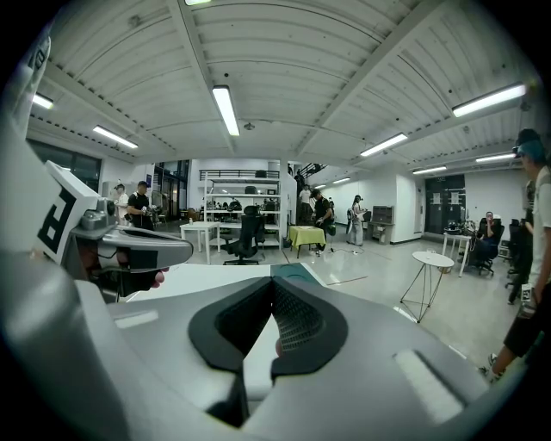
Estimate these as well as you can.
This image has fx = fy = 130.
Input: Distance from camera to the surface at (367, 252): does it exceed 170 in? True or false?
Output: false
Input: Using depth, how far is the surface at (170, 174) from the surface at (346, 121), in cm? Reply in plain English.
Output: Measured point to point, the surface at (170, 174) and the surface at (346, 121) are 636.5 cm apart.
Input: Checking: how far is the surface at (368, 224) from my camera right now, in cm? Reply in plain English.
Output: Relative to the camera, the surface at (368, 224) sits at a depth of 441.0 cm.
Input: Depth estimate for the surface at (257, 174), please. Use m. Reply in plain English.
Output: The surface at (257, 174) lies at roughly 3.325 m from the camera.
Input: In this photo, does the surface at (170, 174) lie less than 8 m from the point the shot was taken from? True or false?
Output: true
